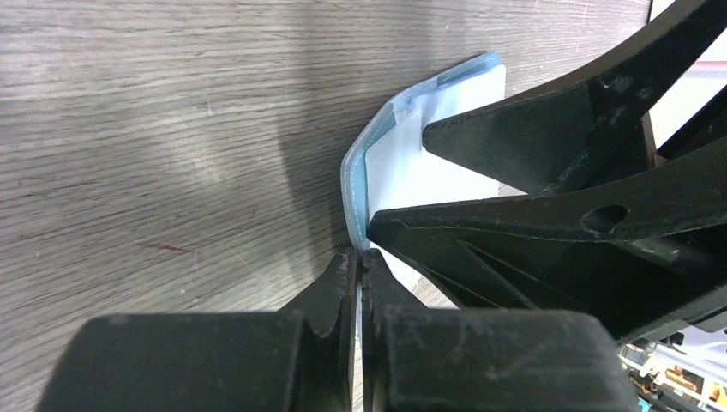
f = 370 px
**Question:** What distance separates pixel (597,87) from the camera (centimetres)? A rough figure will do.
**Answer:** 14 centimetres

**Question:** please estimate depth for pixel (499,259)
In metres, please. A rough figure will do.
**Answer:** 0.12 metres

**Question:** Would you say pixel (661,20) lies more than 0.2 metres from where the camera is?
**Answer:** No

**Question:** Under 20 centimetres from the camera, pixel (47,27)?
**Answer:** Yes

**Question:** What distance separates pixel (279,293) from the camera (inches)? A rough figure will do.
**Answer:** 6 inches

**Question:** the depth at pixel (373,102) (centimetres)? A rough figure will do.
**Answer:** 16 centimetres

